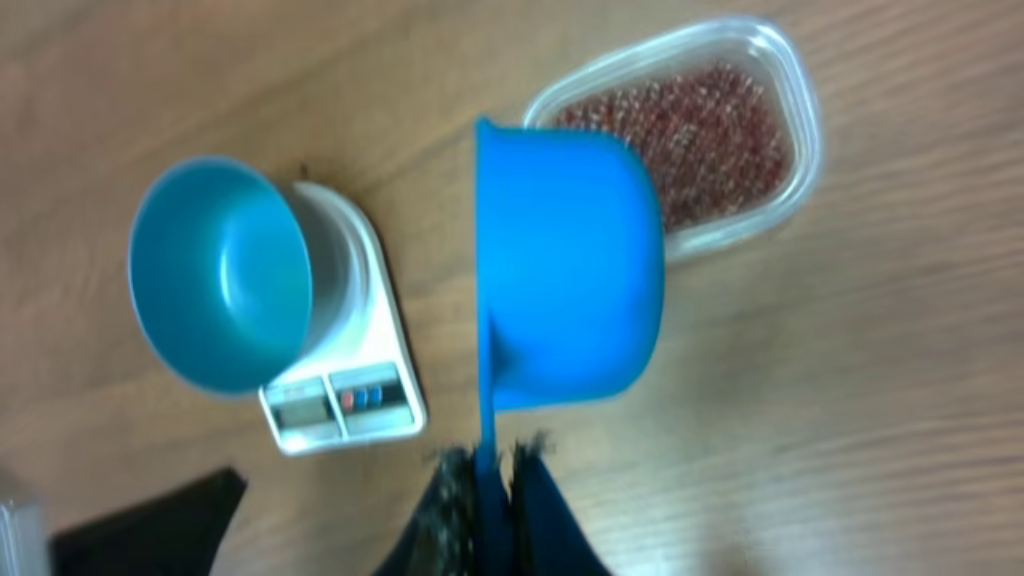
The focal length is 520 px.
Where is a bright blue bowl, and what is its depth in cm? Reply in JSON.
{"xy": [218, 255], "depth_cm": 42.7}
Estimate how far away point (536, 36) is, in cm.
37.7
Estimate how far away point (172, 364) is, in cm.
38.1
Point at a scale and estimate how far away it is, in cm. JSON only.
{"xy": [343, 400], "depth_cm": 43.7}
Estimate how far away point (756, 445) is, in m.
0.355
